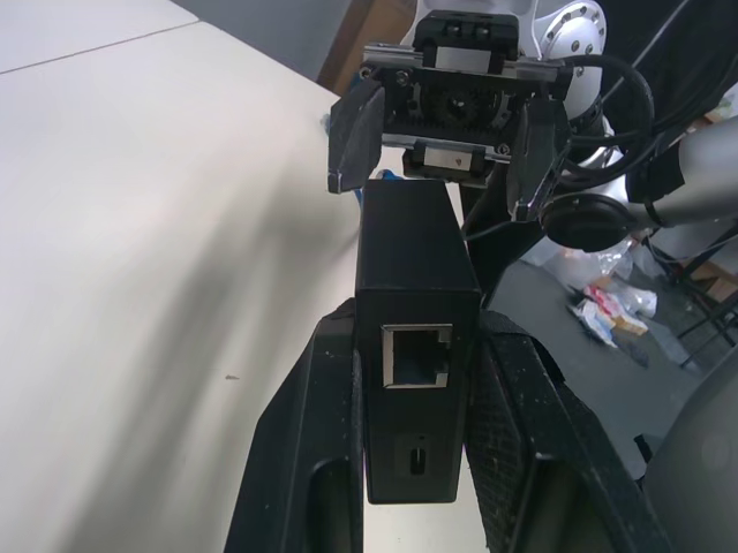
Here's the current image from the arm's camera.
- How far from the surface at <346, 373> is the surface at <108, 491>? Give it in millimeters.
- 172mm.
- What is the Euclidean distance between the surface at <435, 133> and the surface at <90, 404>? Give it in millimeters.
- 196mm.
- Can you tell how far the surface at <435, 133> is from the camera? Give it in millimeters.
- 188mm.
